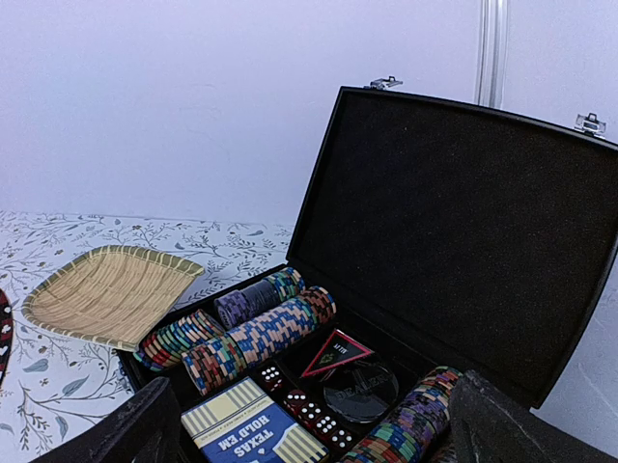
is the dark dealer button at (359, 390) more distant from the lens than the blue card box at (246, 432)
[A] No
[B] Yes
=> B
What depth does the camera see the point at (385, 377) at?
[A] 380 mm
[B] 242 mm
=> B
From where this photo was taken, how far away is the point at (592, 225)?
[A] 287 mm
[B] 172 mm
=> B
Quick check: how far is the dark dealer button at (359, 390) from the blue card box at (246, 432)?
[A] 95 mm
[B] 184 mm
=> A
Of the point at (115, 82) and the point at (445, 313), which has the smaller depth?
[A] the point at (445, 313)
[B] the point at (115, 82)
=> A
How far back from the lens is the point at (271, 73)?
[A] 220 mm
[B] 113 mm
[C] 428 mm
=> C
